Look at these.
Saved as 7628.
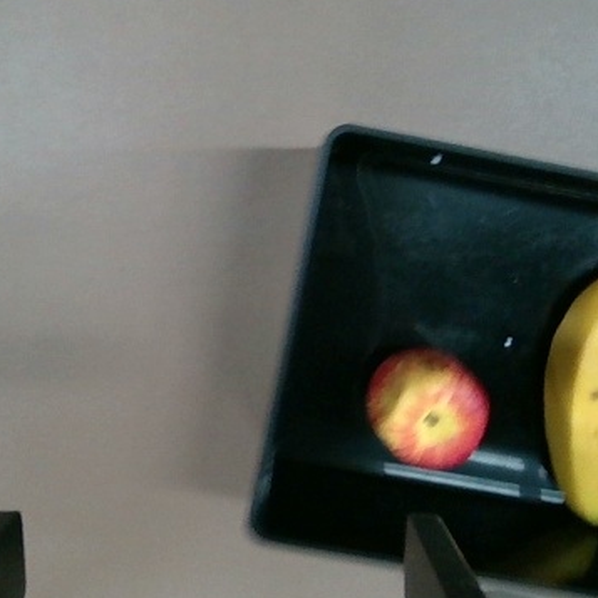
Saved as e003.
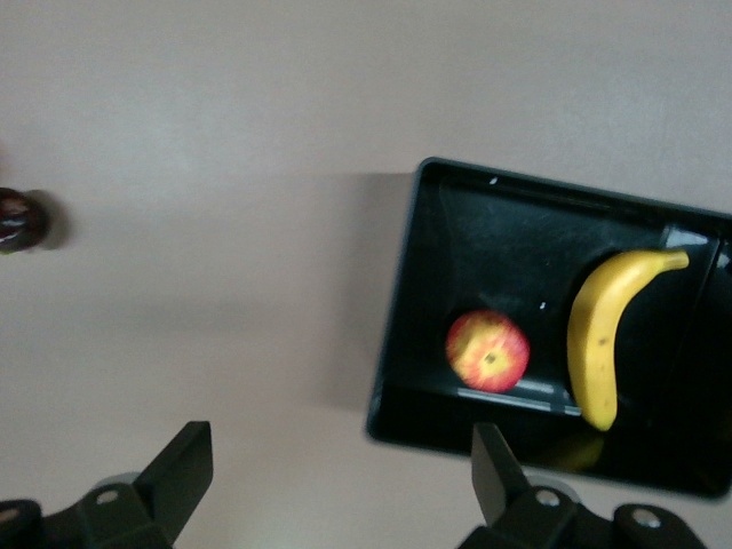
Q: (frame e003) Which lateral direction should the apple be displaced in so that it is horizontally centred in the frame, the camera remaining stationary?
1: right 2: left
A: 2
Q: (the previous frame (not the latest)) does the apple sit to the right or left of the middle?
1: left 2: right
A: 2
